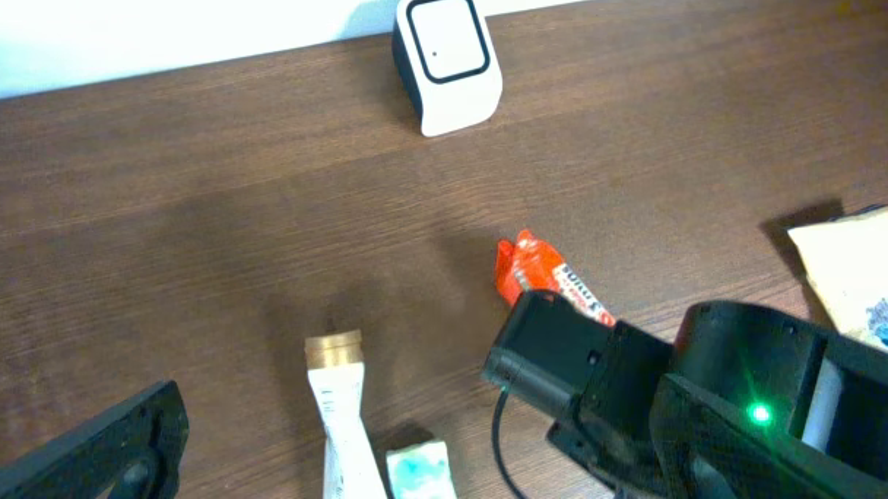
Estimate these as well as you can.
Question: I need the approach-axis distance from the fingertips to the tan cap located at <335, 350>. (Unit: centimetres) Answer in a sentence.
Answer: Moving straight along its axis, the tool tip reaches the level of the tan cap located at <335, 350> after 23.7 centimetres.

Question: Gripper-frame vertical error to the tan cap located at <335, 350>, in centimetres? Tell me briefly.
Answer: Move 18.2 centimetres down.

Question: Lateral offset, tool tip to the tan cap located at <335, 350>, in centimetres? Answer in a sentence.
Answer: The off-center distance of the tan cap located at <335, 350> from the gripper centerline is 7.2 centimetres left.

